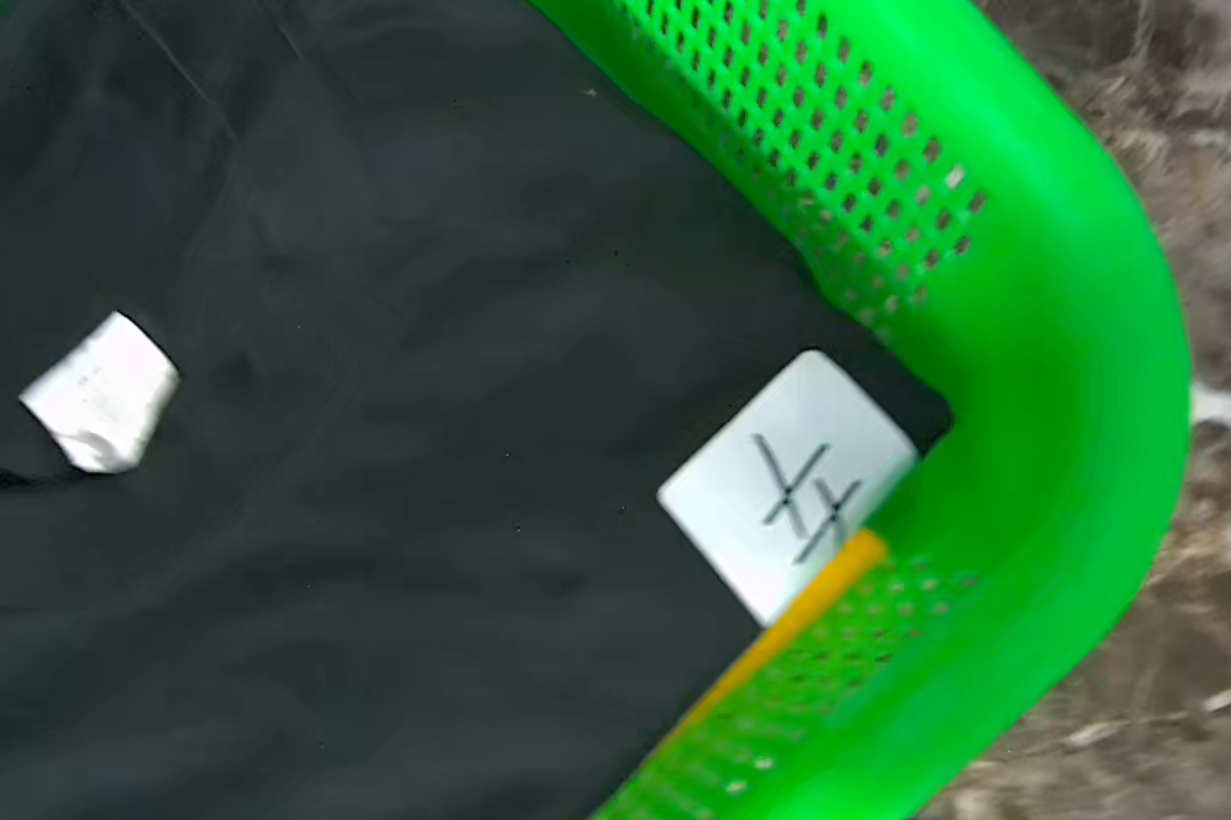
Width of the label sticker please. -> 3.4 cm.
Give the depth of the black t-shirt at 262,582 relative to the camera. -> 18.6 cm.
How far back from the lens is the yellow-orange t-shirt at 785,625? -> 17.8 cm.
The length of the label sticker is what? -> 4.8 cm.
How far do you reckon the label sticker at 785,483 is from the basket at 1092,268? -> 7.1 cm.
